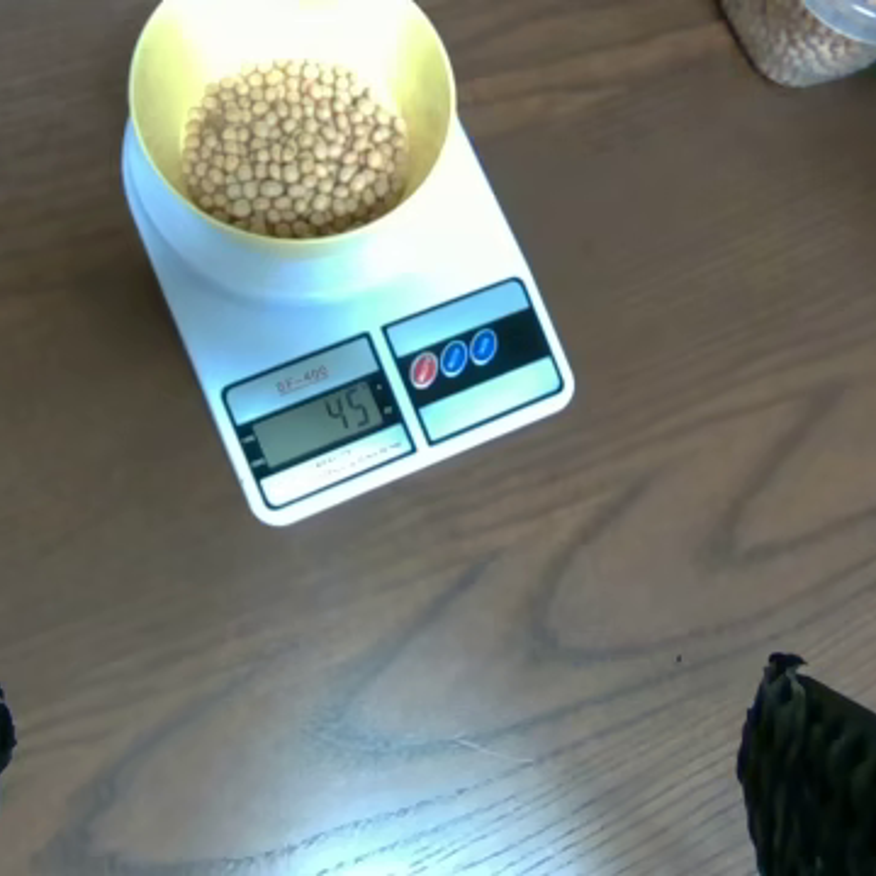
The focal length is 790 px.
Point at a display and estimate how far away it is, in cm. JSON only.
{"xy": [317, 417], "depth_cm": 32.9}
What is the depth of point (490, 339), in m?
0.343
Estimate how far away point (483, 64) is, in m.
0.391
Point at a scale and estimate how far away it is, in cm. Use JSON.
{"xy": [356, 317], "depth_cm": 33.5}
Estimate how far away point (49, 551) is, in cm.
32.7
